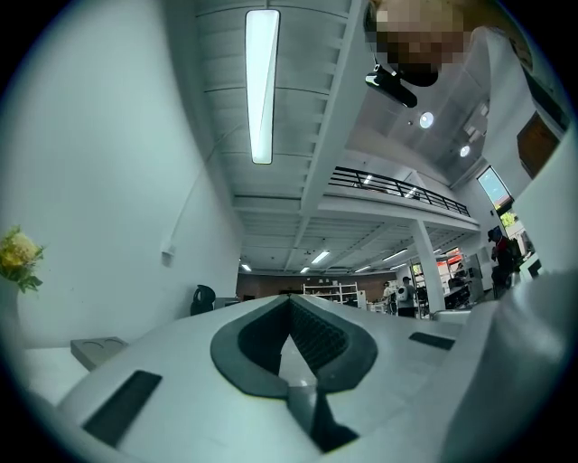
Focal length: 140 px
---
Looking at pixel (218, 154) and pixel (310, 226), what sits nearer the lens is pixel (218, 154).
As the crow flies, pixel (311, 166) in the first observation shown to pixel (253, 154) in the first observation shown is 0.8 m.
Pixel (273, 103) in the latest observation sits 0.7 m from the camera.
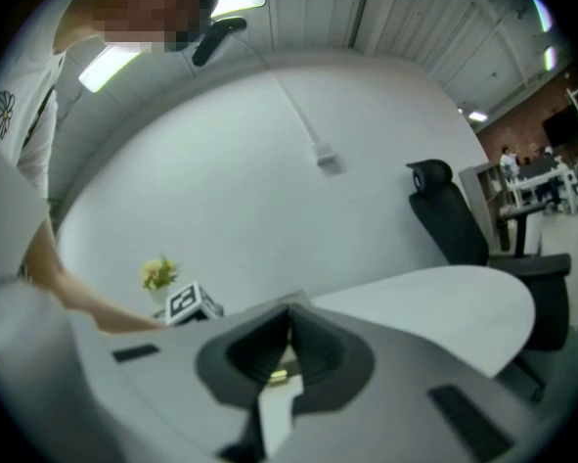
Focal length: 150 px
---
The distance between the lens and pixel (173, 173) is 0.7 m.
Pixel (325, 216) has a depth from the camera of 0.6 m.
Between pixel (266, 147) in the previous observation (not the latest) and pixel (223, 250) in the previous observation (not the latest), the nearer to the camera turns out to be pixel (266, 147) in the previous observation (not the latest).
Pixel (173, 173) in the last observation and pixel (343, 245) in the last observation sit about 1.0 m from each other.
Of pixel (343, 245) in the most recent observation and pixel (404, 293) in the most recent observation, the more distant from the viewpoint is pixel (343, 245) in the most recent observation.
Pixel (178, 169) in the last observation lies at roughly 0.7 m from the camera.
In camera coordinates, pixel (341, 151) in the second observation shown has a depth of 0.7 m.
